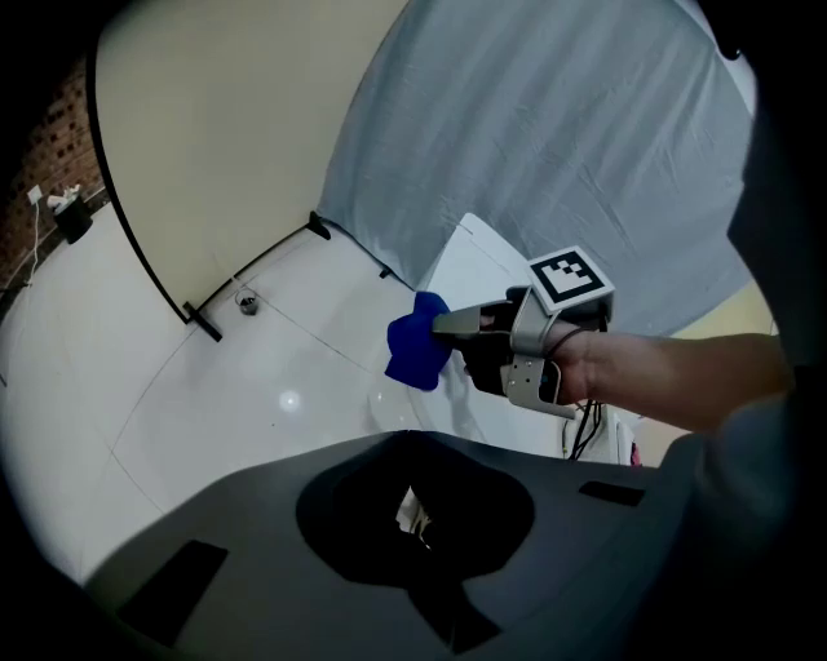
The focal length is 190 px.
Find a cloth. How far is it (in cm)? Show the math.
Location: (415, 344)
Edges: (417, 387), (420, 292)
Apparent span = sqrt((420 - 417)^2 + (387 - 292)^2) = 95 px
Real span ≈ 13.5 cm
Depth = focal length * real span / apparent span = 190 * 13.5 / 95 = 27.0 cm
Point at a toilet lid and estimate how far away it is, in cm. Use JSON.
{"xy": [468, 256], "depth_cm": 44.8}
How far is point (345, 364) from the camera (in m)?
0.666
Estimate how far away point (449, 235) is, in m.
0.764
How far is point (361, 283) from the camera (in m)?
0.871
